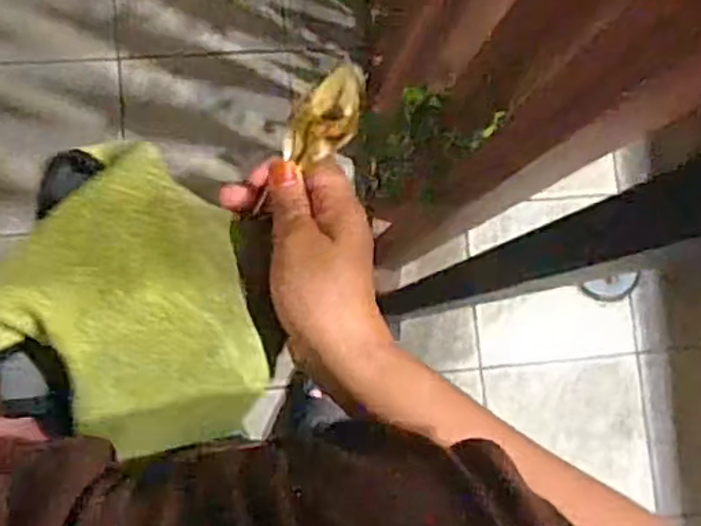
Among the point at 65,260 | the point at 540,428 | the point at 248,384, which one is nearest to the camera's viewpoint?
the point at 65,260

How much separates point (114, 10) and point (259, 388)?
113.8 centimetres

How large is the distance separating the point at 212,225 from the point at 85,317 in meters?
0.084

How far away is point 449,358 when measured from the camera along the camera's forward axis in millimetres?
1373

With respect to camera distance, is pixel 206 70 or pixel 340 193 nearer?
pixel 340 193

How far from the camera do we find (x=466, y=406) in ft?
1.314

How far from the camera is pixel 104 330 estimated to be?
0.367 meters

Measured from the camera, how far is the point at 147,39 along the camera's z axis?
1375mm

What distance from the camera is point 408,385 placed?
0.388 metres

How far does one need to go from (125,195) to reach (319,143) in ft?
0.345

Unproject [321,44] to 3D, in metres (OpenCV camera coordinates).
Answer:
(-0.053, -0.394, 1.427)

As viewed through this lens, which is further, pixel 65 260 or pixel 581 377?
pixel 581 377

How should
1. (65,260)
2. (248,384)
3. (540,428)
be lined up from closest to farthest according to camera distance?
(65,260) < (248,384) < (540,428)

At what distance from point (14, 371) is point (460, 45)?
1.055 meters

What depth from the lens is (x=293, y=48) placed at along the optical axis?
1414 millimetres

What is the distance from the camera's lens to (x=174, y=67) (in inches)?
54.96

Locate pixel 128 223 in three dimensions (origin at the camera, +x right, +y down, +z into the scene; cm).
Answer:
(-11.0, -1.9, 39.1)

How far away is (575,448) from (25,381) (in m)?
1.156

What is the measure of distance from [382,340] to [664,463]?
3.801ft

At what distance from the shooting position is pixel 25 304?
1.186 ft

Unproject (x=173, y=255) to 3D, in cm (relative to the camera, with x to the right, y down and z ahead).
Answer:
(-8.9, -0.4, 39.5)

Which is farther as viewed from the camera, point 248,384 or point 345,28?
point 345,28

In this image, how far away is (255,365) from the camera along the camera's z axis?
415 millimetres
